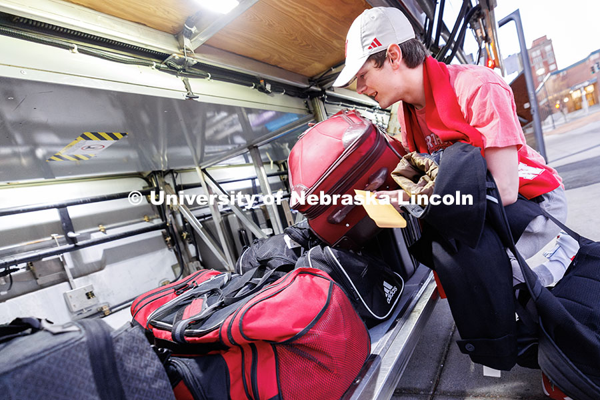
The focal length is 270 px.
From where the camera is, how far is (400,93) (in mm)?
1174

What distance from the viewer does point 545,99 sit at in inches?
842

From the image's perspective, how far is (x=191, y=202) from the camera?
3914 millimetres

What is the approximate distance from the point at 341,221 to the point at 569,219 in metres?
2.58

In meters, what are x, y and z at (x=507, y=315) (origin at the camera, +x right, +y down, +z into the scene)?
(0.69, 0.38, 0.91)

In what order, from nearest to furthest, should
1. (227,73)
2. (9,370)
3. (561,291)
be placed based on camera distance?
1. (9,370)
2. (561,291)
3. (227,73)

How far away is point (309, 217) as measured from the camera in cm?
128

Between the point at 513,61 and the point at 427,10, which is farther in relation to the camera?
the point at 513,61

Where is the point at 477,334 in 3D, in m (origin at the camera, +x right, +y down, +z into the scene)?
(0.63, 0.48, 0.97)

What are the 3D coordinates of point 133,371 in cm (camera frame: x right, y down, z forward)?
(-38, 39, 62)

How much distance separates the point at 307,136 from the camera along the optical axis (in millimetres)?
1335

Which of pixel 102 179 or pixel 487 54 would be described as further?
pixel 487 54

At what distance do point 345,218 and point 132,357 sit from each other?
35.5 inches

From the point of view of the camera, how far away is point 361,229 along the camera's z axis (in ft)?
4.20

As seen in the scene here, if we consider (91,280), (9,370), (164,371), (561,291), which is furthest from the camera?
(91,280)

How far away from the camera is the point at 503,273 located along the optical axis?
3.00 ft

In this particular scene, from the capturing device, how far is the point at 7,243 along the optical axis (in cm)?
254

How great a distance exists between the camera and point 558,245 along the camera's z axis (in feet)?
3.38

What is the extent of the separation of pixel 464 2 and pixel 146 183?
3965mm

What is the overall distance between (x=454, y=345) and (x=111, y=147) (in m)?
2.70

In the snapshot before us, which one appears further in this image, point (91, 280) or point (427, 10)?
point (91, 280)

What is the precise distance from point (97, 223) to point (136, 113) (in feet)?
6.75

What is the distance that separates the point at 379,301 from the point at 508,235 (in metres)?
0.60
